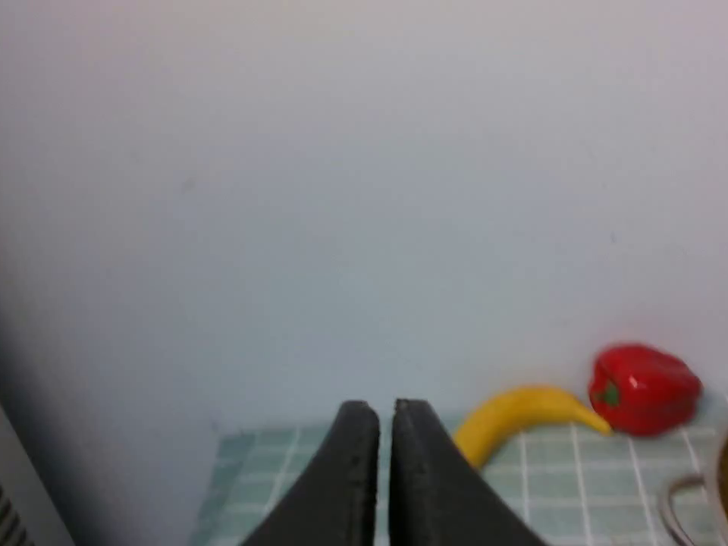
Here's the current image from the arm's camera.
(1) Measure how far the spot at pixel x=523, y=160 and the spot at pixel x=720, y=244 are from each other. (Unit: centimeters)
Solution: 18.7 cm
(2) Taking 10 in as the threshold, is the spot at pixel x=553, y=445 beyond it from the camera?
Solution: Yes
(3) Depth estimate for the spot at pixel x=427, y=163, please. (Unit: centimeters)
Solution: 58.1 cm
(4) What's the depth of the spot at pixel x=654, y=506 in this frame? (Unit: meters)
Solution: 0.548 m
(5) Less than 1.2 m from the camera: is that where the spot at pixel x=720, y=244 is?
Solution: Yes
